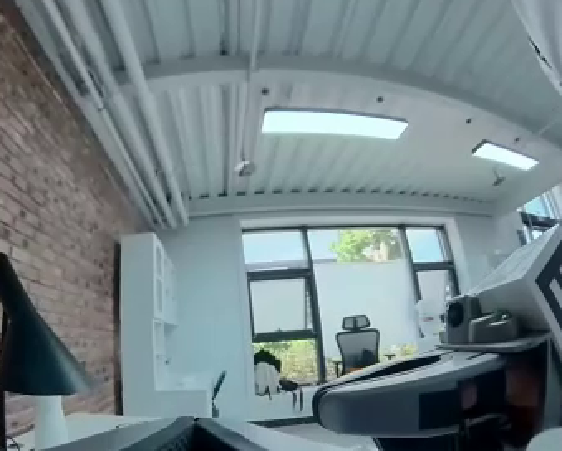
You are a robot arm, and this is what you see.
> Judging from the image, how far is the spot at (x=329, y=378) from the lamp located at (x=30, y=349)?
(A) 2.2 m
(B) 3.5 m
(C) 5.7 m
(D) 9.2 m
B
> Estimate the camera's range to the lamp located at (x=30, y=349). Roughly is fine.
0.2 m.
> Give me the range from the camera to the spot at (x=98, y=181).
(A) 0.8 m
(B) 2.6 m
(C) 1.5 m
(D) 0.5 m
C
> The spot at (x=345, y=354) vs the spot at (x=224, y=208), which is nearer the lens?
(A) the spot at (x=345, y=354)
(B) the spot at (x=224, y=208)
A
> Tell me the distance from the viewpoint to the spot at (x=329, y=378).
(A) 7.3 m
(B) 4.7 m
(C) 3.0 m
C
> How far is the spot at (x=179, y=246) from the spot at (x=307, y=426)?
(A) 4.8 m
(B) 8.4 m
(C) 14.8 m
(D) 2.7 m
D
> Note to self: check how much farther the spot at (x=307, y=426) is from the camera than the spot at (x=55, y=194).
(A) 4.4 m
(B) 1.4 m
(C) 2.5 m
B
